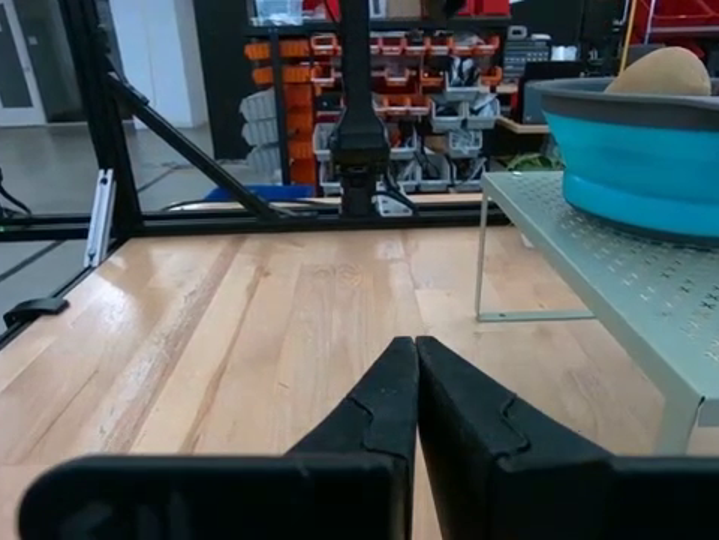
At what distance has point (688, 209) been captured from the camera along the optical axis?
0.248m

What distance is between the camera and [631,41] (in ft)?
13.890

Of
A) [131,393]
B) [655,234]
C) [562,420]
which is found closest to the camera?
[655,234]

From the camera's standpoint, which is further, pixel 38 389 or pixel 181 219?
pixel 181 219

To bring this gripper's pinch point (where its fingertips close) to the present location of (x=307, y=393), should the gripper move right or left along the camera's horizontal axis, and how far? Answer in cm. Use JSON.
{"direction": "left", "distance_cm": 5.4}

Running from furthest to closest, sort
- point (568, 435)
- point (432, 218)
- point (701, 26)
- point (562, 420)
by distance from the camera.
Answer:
point (701, 26)
point (432, 218)
point (562, 420)
point (568, 435)

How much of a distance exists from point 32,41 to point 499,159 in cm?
507.6

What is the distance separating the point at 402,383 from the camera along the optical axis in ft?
0.263

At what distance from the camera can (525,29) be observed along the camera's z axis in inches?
173.39

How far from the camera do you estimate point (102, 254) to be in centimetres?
67.8

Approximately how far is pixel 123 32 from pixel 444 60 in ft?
13.178

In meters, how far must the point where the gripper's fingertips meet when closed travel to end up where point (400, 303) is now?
0.434

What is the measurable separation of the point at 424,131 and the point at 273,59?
91.5cm

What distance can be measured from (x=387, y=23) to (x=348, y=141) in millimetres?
1716

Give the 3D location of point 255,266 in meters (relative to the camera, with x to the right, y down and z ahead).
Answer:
(-0.138, -0.005, 0.646)

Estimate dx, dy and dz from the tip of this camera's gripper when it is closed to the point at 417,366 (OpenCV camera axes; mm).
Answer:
(-1, -2, -21)

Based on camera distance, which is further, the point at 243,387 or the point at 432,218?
the point at 432,218

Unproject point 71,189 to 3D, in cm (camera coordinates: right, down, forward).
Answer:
(-191.6, -53.2, 322.8)

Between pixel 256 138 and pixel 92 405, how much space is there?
2635 mm

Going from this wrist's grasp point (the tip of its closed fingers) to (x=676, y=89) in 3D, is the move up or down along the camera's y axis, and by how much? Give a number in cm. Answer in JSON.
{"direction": "up", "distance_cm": 11.4}

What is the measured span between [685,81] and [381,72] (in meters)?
2.200

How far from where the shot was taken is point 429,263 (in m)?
0.639

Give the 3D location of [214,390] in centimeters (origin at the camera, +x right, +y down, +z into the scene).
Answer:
(-12.2, 10.2, 40.8)

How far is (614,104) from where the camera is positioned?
0.774 ft

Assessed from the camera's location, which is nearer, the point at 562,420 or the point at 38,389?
the point at 562,420

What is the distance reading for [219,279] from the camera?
2.000 ft

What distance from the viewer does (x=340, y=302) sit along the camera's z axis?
1.790ft
